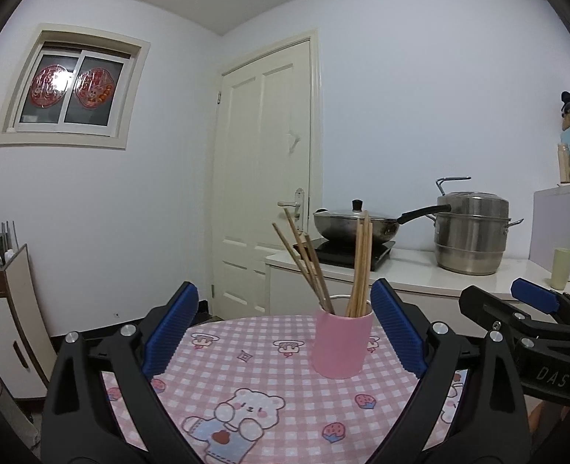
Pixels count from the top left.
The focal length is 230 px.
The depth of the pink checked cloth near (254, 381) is 0.9 ft.
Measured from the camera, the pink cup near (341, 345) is 0.9 ft away.
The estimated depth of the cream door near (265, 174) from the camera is 4.4 ft.
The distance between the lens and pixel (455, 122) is 2.3 ft.
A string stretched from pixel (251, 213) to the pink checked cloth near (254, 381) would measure 4.0 ft.
